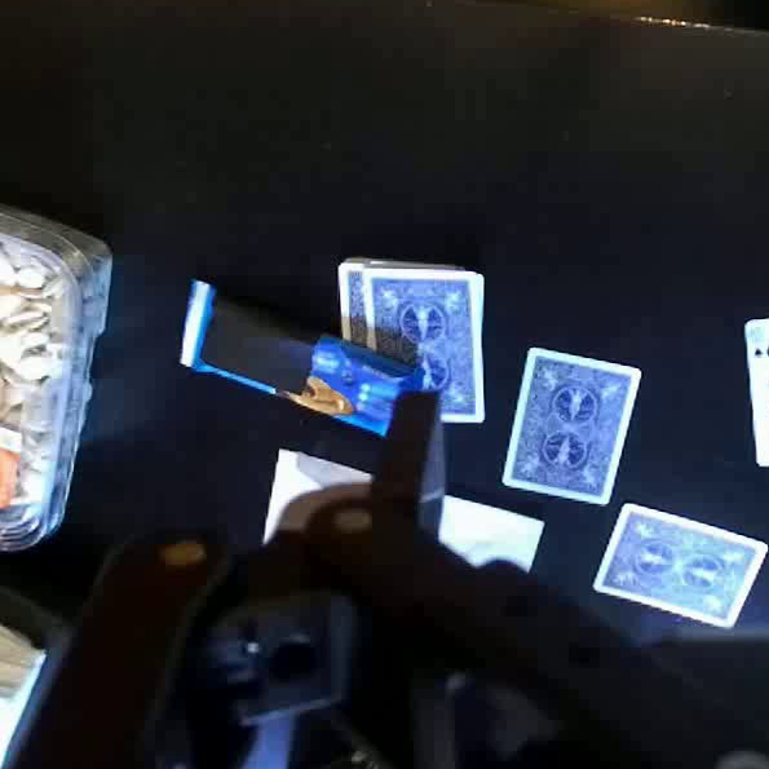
The real width of the blue-backed card located at (577, 394) is roughly 6.4 cm.
The blue-backed card located at (577, 394) lies at roughly 53.7 cm from the camera.
